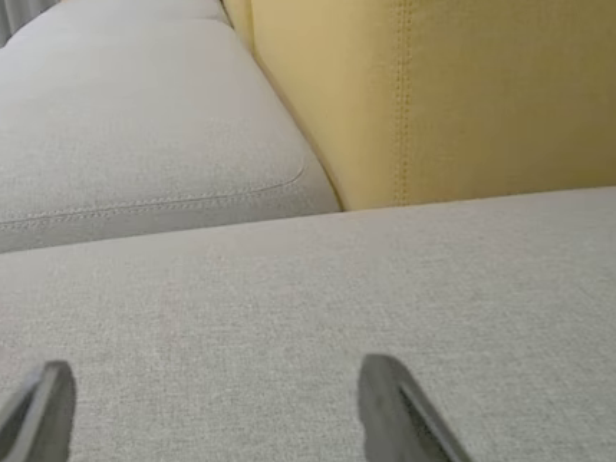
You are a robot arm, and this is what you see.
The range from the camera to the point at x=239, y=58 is 114.7 centimeters.
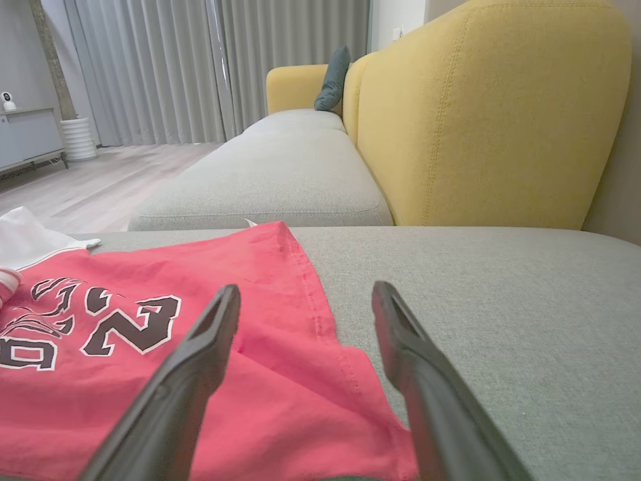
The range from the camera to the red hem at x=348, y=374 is 18.0 centimeters.
